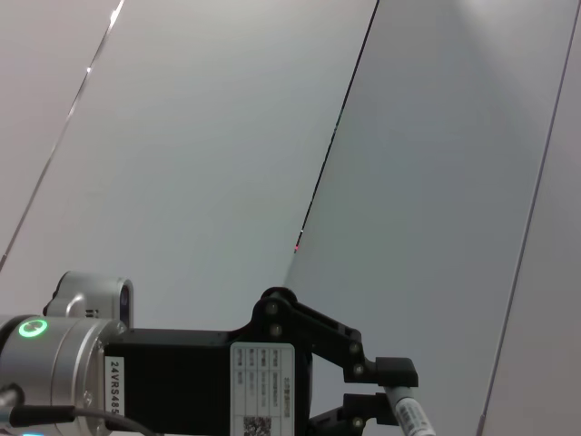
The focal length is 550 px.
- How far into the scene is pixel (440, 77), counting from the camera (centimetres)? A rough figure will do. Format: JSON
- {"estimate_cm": 82}
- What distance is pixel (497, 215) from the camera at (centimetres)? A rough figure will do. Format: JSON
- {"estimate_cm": 65}
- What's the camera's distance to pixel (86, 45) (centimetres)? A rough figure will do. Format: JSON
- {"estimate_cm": 72}
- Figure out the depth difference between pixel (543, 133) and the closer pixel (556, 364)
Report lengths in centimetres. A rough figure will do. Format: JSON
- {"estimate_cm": 11}
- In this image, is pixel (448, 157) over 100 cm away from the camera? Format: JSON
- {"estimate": false}
